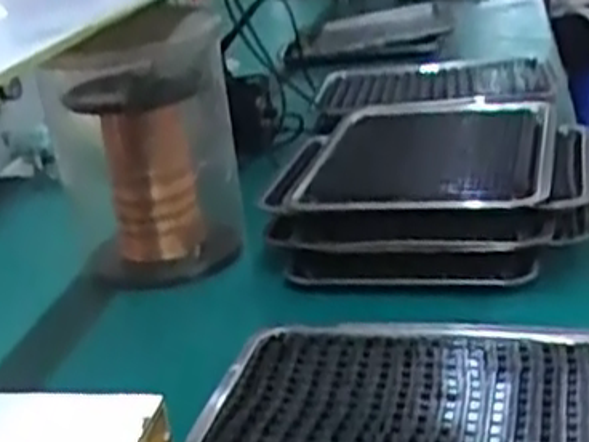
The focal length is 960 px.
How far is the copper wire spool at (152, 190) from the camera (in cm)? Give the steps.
Endpoints: (137, 67), (171, 285)
Actual span ≈ 28.5 cm
Span in the image = √((171 - 137)² + (285 - 67)²) = 221 px
Distance = focal length · actual span / span in the image = 960 · 28.5 / 221 = 123.8 cm
